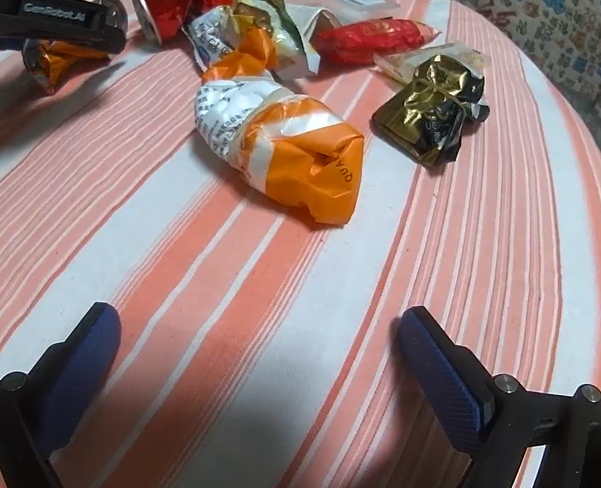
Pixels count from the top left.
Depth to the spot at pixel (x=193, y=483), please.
roughly 0.081 metres
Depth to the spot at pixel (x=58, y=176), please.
roughly 0.140 metres
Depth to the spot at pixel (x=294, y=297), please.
roughly 0.119 metres
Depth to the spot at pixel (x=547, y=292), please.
roughly 0.125 metres
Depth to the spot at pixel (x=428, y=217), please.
roughly 0.143 metres
